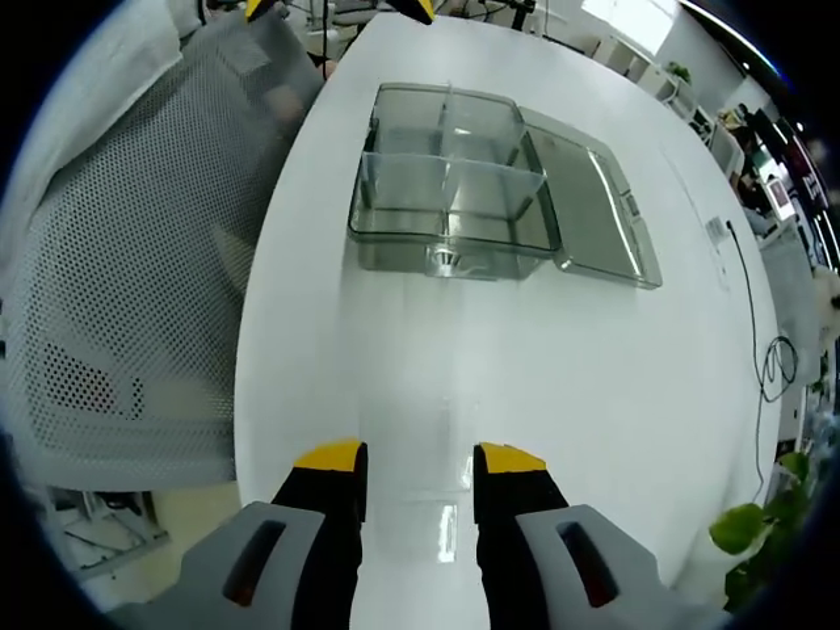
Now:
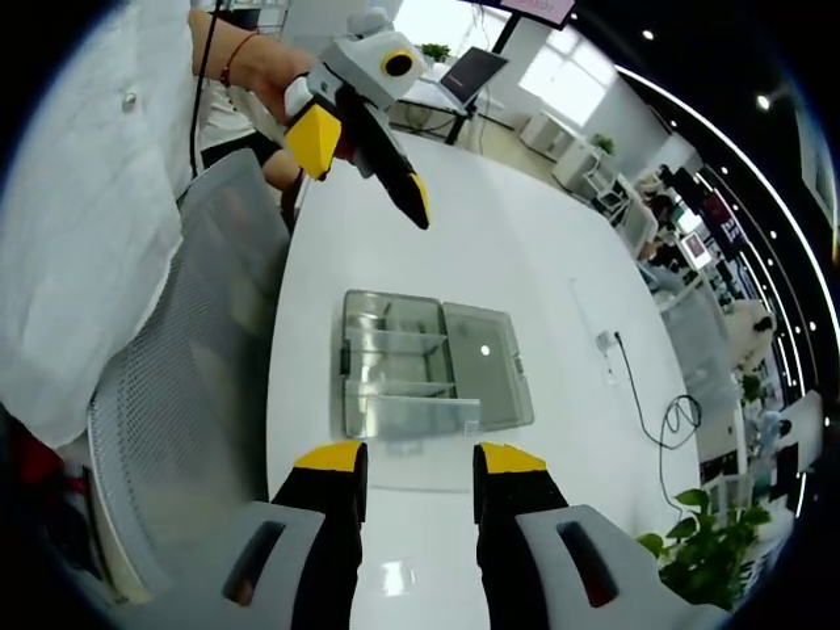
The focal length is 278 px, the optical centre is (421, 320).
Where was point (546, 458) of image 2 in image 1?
[668, 356]
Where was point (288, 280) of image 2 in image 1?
[317, 109]
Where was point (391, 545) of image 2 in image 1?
[421, 469]
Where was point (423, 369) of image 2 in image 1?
[496, 186]
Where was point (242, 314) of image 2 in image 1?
[253, 141]
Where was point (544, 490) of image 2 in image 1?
on the gripper
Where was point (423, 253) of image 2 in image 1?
[490, 88]
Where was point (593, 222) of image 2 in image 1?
[681, 125]
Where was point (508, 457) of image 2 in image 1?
on the gripper
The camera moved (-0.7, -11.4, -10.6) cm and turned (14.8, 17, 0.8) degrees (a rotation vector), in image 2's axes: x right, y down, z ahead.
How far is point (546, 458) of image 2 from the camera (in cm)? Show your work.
In image 1: (668, 356)
Lens distortion: too large to triangulate
Depth ≈ 33.5 cm
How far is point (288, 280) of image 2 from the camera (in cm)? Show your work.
In image 1: (317, 109)
Lens distortion: too large to triangulate
Depth ≈ 33.3 cm
